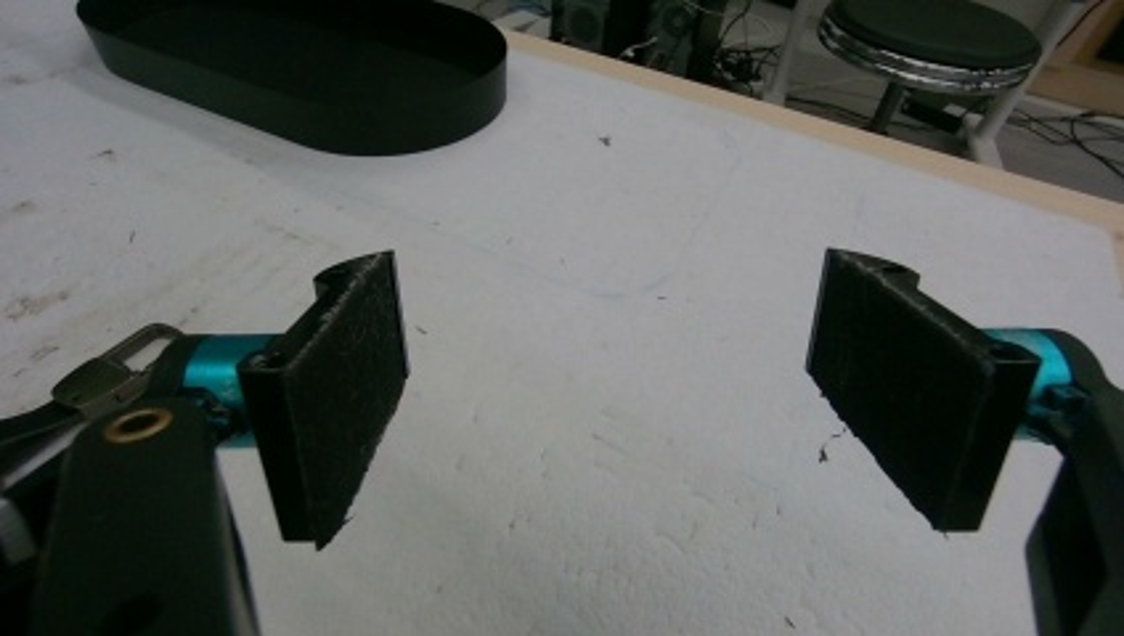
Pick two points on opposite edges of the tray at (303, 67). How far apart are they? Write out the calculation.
True size ≈ 24.3 cm
Edge pixels: (123, 78), (505, 78)
Size in the image = 505 - 123 = 382 px
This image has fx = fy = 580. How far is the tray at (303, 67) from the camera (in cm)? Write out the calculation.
Depth = focal length · true size / size in the image = 580 · 24.3 / 382 = 36.9 cm
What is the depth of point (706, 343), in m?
0.237
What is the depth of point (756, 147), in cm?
34.9
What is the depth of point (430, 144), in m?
0.324
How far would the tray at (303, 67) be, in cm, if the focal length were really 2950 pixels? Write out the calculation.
Depth = focal length · true size / size in the image = 2950 · 24.3 / 382 = 187.7 cm
